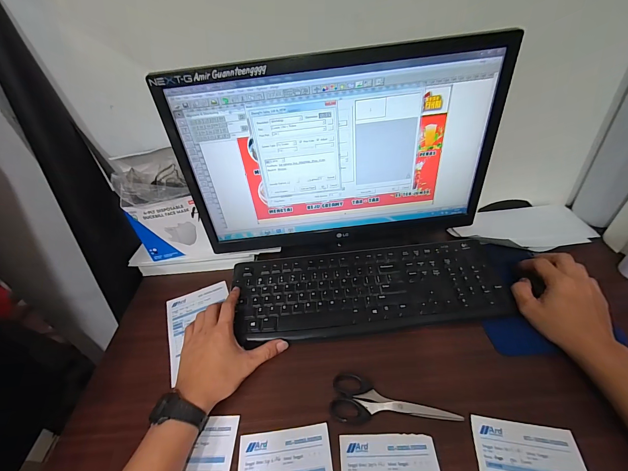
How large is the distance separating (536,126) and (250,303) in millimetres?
606

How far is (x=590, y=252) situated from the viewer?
1.720 ft

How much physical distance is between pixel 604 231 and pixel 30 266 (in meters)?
1.23

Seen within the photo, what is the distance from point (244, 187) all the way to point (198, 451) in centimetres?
33.9

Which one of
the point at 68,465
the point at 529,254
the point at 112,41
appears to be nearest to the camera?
the point at 68,465

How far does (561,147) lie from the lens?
1.759 ft

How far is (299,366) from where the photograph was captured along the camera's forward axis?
420 millimetres

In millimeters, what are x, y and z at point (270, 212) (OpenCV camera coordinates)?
(-69, -36, 460)

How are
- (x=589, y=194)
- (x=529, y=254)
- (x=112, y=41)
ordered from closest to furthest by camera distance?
(x=112, y=41), (x=529, y=254), (x=589, y=194)

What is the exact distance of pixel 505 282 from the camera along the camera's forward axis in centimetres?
46.1

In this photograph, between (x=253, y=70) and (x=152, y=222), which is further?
(x=152, y=222)

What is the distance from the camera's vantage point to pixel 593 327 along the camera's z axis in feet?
1.18

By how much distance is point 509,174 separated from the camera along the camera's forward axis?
0.62 meters

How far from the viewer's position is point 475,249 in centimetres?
51.4

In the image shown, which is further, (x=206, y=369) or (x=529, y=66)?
(x=529, y=66)

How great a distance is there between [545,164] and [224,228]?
60.8 cm

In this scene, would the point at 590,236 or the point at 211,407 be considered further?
the point at 590,236

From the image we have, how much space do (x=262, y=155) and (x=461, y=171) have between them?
0.963 ft

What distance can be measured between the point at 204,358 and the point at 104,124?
0.41m

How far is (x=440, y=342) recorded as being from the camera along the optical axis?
41.3 cm

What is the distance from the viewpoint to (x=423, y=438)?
13.20 inches

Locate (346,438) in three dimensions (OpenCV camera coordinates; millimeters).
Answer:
(37, 236, 340)

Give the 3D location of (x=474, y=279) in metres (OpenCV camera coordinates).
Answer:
(0.256, 0.071, 0.468)
